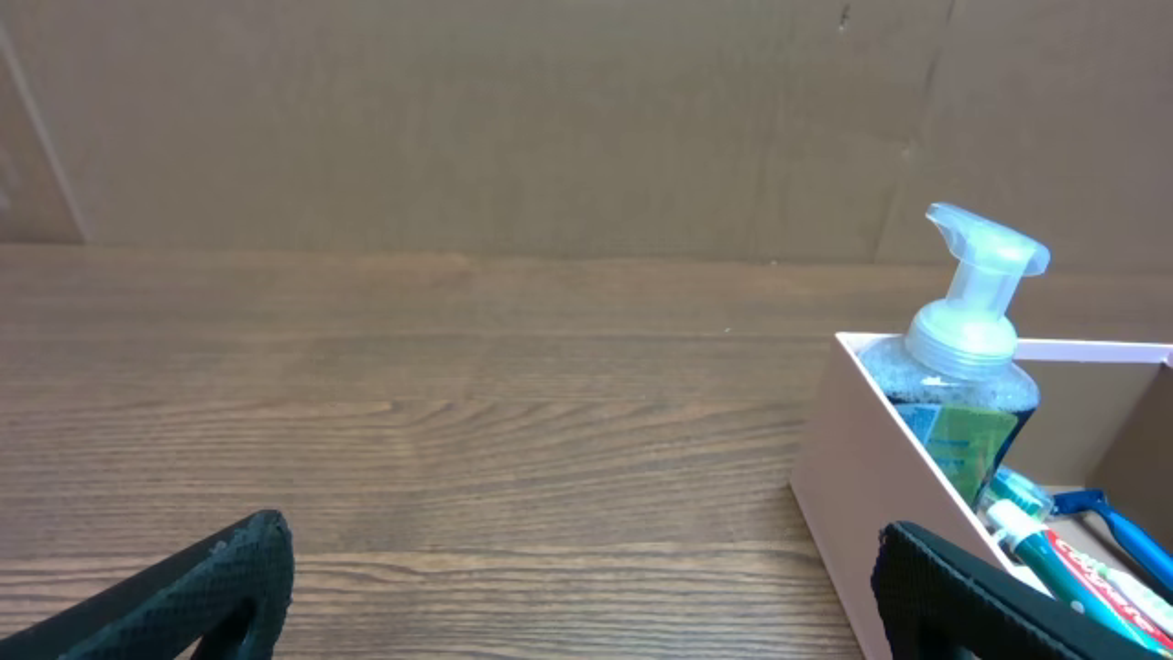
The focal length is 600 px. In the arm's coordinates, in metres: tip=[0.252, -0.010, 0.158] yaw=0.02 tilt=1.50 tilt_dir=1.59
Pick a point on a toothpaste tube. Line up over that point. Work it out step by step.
Toothpaste tube: at (1069, 576)
Spot straight below the gripper: below the picture
Gap right in the picture ≈ 0.239 m
Gap up in the picture ≈ 0.119 m
Picture right, in the arm's axes = (cos(yaw), sin(yaw)) = (cos(0.02), sin(0.02)) = (1.000, 0.020)
Picture up, in the arm's axes = (-sin(yaw), cos(yaw)) = (-0.020, 1.000)
Move = gap right * picture right + gap up * picture up = 0.239 * (1.000, 0.020) + 0.119 * (-0.020, 1.000) = (0.237, 0.124) m
New position = tip + move = (0.252, -0.010) + (0.237, 0.124) = (0.489, 0.114) m
Distance to move = sqrt(0.237^2 + 0.124^2) = 0.267 m
Lined up to begin with (within 0.02 m)? 0.267 >= 0.02, so no
